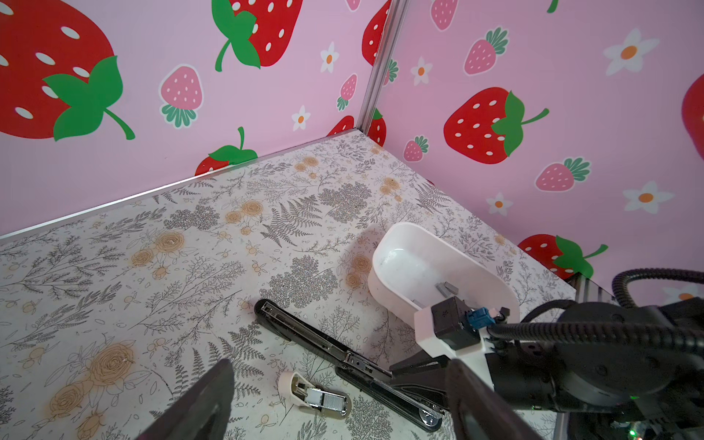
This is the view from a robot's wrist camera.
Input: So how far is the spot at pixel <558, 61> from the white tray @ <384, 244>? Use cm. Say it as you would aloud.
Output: fifty centimetres
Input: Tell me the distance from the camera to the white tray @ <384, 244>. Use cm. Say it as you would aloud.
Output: forty-three centimetres
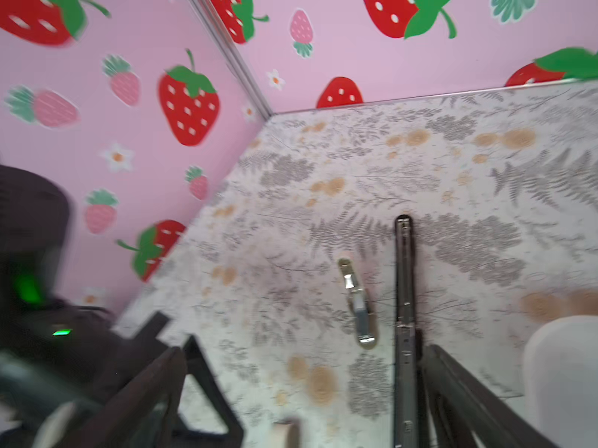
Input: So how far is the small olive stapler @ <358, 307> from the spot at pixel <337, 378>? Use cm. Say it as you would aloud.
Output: eight centimetres
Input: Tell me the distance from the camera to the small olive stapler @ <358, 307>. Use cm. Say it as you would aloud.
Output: thirty-two centimetres
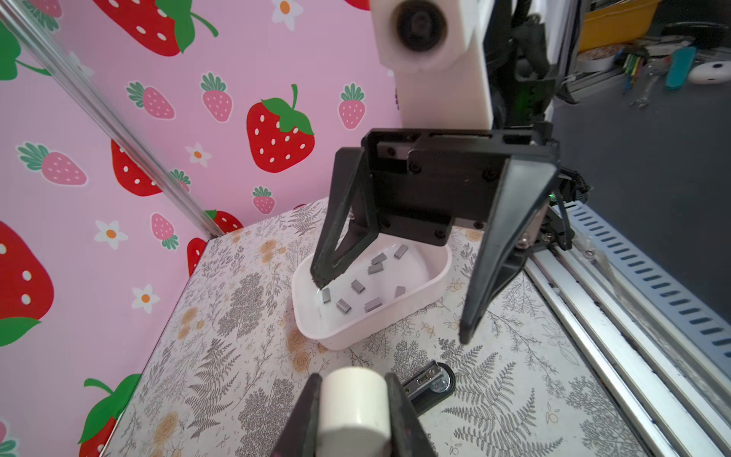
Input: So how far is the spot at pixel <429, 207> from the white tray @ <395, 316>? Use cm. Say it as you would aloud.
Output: twenty-four centimetres
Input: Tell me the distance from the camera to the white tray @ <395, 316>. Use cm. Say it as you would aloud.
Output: thirty-seven centimetres
